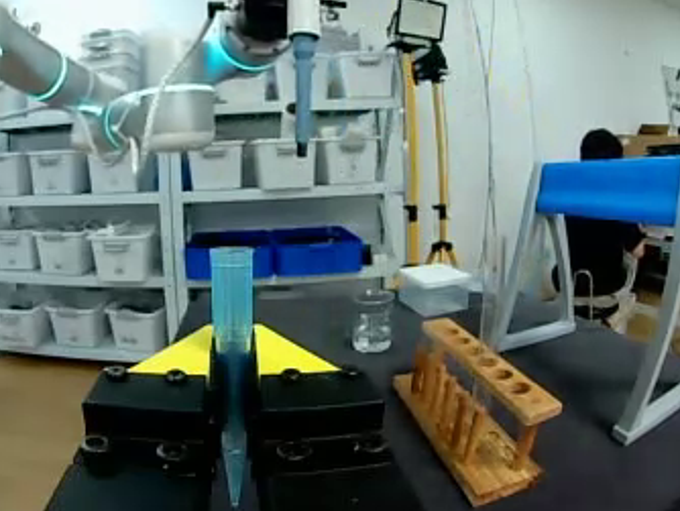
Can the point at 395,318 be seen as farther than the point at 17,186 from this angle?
No

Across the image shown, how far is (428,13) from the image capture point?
70.59 inches

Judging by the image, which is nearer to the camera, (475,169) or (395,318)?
(395,318)

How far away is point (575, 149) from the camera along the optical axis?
2969 millimetres

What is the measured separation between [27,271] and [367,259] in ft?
6.011

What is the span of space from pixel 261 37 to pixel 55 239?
6.289 ft

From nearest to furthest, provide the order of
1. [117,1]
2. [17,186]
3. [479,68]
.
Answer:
[17,186] < [117,1] < [479,68]

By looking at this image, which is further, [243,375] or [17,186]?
[17,186]

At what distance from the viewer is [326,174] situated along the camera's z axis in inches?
81.93

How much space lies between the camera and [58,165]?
70.21 inches

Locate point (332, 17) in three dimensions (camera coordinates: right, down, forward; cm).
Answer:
(1.1, -145.6, 237.8)

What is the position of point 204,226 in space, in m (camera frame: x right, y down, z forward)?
(-0.809, -0.164, 2.485)

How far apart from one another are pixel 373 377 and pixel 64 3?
2.920 metres

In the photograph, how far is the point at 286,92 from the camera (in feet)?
6.489

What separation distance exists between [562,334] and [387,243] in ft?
6.570

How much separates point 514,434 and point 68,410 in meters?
1.868

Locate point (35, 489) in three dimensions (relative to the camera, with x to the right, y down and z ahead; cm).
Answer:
(-93.1, 87.0, 103.1)

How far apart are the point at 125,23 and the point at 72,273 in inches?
62.82

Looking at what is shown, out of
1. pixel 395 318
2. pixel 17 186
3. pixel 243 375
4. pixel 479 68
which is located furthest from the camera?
pixel 479 68

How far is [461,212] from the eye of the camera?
2781 mm

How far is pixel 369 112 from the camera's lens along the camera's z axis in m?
1.922

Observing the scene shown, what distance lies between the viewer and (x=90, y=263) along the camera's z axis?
1.944 m

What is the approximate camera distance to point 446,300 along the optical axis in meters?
0.791
